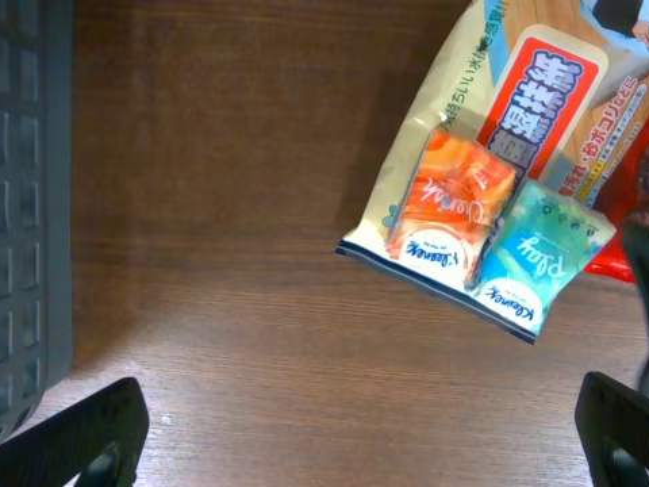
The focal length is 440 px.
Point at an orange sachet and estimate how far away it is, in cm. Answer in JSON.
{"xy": [461, 187], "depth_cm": 24.1}
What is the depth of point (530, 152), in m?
0.255
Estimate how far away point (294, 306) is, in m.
0.305
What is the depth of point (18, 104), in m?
0.241
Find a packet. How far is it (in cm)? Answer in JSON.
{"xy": [550, 237], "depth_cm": 22.9}
